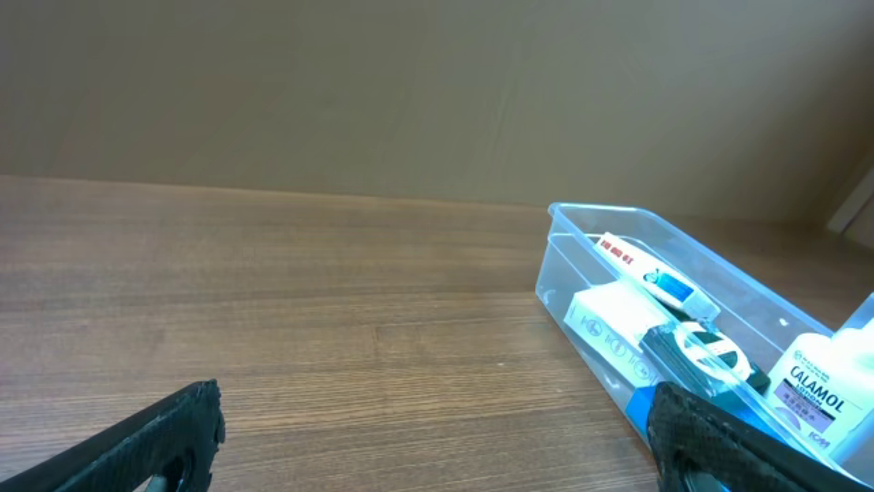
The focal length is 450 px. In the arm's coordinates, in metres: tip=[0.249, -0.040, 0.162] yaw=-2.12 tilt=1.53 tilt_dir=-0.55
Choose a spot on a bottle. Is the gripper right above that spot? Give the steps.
Bottle: pixel (821, 391)
Spot straight below the gripper: below the image
Gap right in the image ≈ 0.274 m
Gap up in the image ≈ 0.142 m
Image right, in the arm's axes = (cos(yaw), sin(yaw)) = (cos(-2.12), sin(-2.12)) = (-0.522, -0.853)
Image up, in the arm's axes = (-sin(yaw), cos(yaw)) = (0.853, -0.522)
Move = gap right * image right + gap up * image up = 0.274 * (-0.522, -0.853) + 0.142 * (0.853, -0.522) = (-0.022, -0.308) m
Goal = tip + move = (0.249, -0.040) + (-0.022, -0.308) = (0.227, -0.348) m
Length of the move = sqrt((-0.022)^2 + (-0.308)^2) = 0.309 m
Lined up (within 0.02 m)? 0.309 >= 0.02, so no
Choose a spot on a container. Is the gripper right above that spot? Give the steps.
Container: pixel (759, 320)
Spot straight below the gripper: below the image
Gap right in the image ≈ 0.290 m
Gap up in the image ≈ 0.226 m
Image right, in the arm's axes = (cos(yaw), sin(yaw)) = (cos(-2.12), sin(-2.12)) = (-0.522, -0.853)
Image up, in the arm's axes = (-sin(yaw), cos(yaw)) = (0.853, -0.522)
Move = gap right * image right + gap up * image up = 0.290 * (-0.522, -0.853) + 0.226 * (0.853, -0.522) = (0.041, -0.365) m
Goal = tip + move = (0.249, -0.040) + (0.041, -0.365) = (0.290, -0.405) m
Length of the move = sqrt(0.041^2 + (-0.365)^2) = 0.367 m
Lined up (within 0.02 m)? 0.367 >= 0.02, so no
